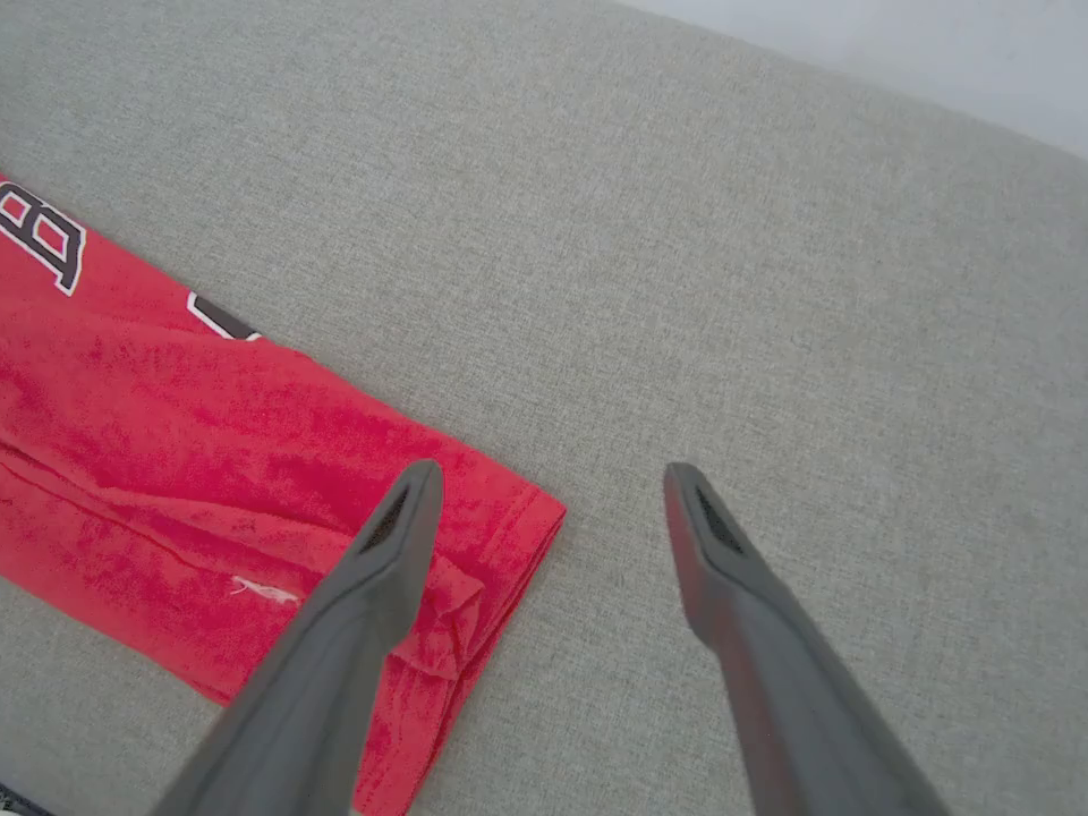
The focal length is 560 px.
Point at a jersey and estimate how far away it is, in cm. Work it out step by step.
Pixel: (113, 453)
Opposite edges: (33, 594), (199, 310)
Size in pixels = √((199 - 33)² + (594 - 310)²) = 329 px
True size ≈ 12.4 cm
Depth = focal length × true size / size in pixels = 560 × 12.4 / 329 = 21.1 cm
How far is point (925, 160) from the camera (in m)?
0.295
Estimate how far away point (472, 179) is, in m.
0.268
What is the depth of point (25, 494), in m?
0.212
